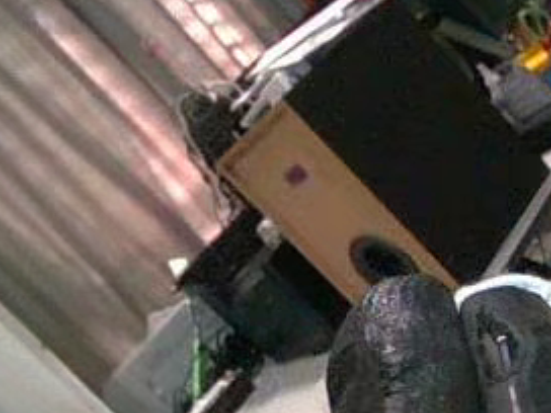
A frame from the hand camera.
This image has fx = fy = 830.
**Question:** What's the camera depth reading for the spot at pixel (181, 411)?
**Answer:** 1448 mm

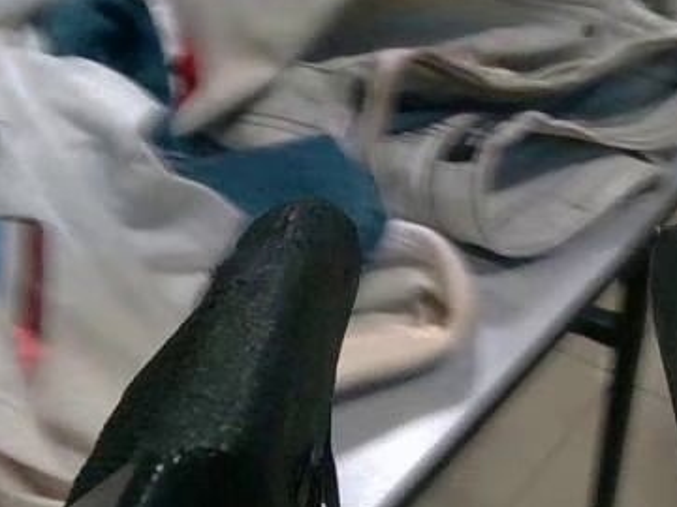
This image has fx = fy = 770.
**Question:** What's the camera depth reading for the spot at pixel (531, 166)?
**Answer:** 362 mm

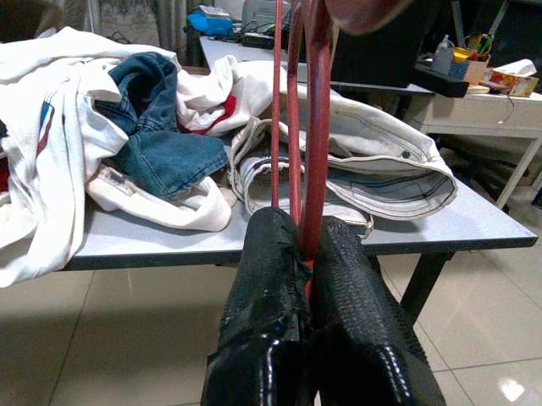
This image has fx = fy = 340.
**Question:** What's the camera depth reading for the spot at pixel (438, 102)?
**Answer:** 1039 mm

